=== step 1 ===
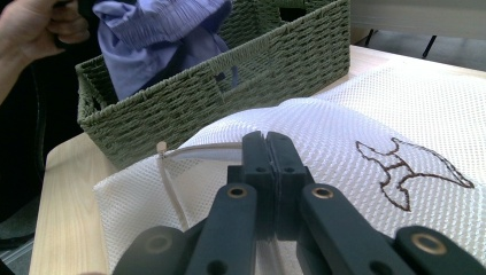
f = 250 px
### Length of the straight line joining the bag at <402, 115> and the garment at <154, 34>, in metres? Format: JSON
{"estimate_m": 0.323}

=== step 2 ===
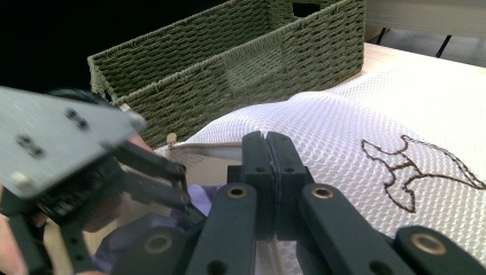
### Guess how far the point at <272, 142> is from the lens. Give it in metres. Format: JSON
{"estimate_m": 0.104}

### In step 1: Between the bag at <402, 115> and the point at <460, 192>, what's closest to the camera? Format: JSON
{"estimate": "point at <460, 192>"}

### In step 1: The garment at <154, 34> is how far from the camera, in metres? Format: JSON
{"estimate_m": 0.316}

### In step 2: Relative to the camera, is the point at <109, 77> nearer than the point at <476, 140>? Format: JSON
{"estimate": false}

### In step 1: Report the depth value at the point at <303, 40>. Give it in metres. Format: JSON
{"estimate_m": 0.340}

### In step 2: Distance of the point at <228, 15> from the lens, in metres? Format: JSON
{"estimate_m": 0.516}

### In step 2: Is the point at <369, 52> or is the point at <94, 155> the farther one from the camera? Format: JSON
{"estimate": "point at <369, 52>"}

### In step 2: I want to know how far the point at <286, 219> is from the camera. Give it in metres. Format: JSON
{"estimate_m": 0.082}

